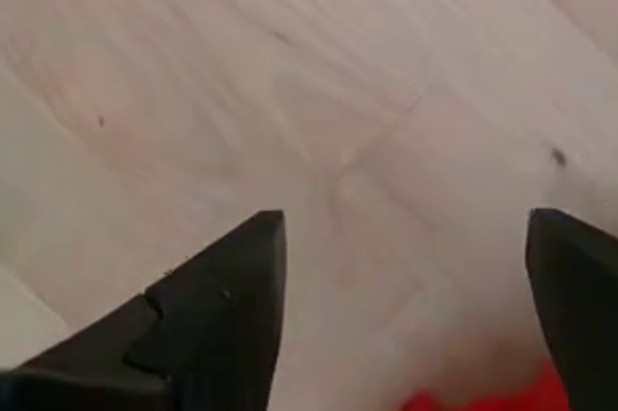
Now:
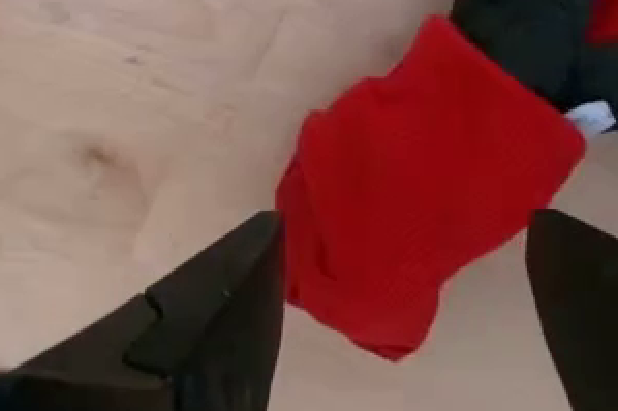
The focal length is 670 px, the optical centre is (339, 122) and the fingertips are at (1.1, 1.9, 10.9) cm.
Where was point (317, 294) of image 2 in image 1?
out of view
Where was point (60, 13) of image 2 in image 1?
[222, 220]
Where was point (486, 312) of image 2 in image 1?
out of view
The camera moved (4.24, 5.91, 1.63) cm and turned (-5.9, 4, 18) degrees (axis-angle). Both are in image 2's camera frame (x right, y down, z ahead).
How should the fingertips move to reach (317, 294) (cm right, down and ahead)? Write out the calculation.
Match in image 1: out of view, so can't triangulate
Depth by eye: about 18.0 cm
Right of the camera = (x - centre x) * depth / focal length = (317 - 339) * 18.0 / 670 = -0.6 cm
Down from the camera = (y - centre y) * depth / focal length = (294 - 122) * 18.0 / 670 = 4.6 cm
Offset = (right, down, depth) - fingertips = (-0.6, 4.6, 18.0) - (1.1, 1.9, 10.9) = (-1.7, 2.7, 7.1) cm
Between the fingers? no
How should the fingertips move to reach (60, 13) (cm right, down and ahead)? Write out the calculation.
Match in image 1: (222, 220)
Lens distortion: small
Corrected for the turn = (222, 220) rotated by (5.9, -4, -18) degrees = (201, 191)
Shift in y = 191 - 13 = 178 px
Pixels from centre = 191 - 122 = 69 px
Depth = (focal length * move down - pixels from centre * move ahead) / shift = (670 * 5.91 - 69 * 1.63) / 178 = (3959.7 - 112.47) / 178 = 3847.23 / 178 = 21.6 cm
Right of the camera = (x - centre x) * depth / focal length = (60 - 339) * 21.6 / 670 = -9.0 cm
Down from the camera = (y - centre y) * depth / focal length = (13 - 122) * 21.6 / 670 = -3.5 cm
Offset = (right, down, depth) - fingertips = (-9.0, -3.5, 21.6) - (1.1, 1.9, 10.9) = (-10.1, -5.4, 10.7) cm
Between the fingers? no
